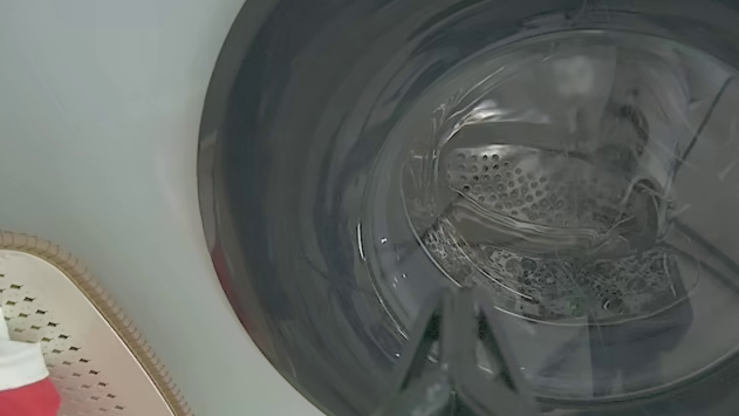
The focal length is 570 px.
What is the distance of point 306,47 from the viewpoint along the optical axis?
34.1cm

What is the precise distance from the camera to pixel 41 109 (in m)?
0.423

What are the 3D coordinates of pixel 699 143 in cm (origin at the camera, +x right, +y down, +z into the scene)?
(20.5, -4.2, 33.9)

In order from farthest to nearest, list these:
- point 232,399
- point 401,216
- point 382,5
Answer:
point 232,399
point 401,216
point 382,5

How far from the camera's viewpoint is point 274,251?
400 mm

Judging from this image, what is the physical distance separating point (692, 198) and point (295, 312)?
0.290m

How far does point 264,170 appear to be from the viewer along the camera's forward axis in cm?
37.7

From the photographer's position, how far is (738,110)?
1.015 ft

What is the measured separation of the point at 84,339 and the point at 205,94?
0.205m

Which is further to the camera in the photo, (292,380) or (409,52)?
(292,380)

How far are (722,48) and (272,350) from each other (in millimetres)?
357

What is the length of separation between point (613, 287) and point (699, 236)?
3.20 inches

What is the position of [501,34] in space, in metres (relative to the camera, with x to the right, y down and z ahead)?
(0.074, -0.096, 0.325)

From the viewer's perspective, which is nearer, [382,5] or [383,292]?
[382,5]

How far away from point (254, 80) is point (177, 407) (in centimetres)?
27.0

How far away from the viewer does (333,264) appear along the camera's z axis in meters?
0.407

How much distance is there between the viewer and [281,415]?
0.516m

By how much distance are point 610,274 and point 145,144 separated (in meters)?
0.351

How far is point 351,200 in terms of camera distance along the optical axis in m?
0.391

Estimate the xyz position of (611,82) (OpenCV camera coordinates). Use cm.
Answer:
(14.4, -7.5, 33.5)

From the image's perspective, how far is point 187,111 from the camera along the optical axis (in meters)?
0.395

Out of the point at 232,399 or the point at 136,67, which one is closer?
the point at 136,67

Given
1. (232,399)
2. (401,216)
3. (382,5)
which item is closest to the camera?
(382,5)
